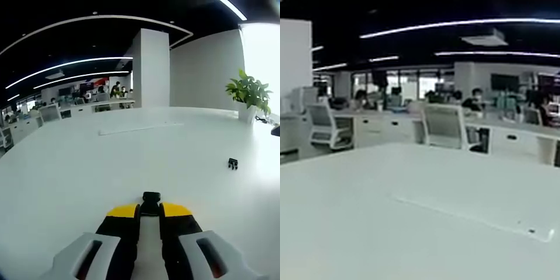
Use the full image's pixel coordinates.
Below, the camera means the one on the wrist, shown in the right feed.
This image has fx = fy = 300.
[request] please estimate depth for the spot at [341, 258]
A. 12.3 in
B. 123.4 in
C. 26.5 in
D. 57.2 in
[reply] A
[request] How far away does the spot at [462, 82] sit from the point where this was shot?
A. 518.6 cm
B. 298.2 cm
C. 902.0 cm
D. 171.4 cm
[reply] A
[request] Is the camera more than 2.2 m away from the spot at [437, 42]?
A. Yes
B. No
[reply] A
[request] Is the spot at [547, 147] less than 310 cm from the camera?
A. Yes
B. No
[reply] A
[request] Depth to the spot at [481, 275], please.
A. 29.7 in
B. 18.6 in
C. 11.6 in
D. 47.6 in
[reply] C
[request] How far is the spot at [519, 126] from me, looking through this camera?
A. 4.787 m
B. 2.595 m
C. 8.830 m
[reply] B
